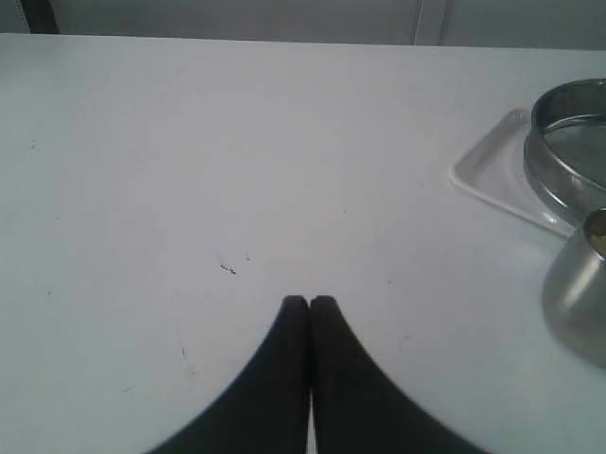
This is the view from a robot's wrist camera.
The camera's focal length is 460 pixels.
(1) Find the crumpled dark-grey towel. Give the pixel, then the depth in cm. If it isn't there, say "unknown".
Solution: unknown
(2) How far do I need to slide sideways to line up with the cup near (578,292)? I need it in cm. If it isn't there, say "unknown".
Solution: Right 15.9 centimeters.
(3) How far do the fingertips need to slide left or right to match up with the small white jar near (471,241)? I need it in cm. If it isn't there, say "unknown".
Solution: unknown
